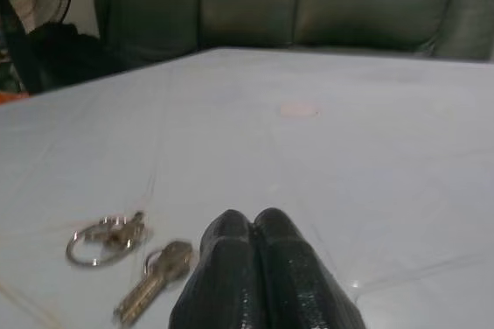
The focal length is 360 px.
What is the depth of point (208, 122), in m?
0.405
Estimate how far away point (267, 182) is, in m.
0.279
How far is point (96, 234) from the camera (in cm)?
22.3
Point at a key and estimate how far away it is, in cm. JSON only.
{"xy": [170, 266], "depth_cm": 18.9}
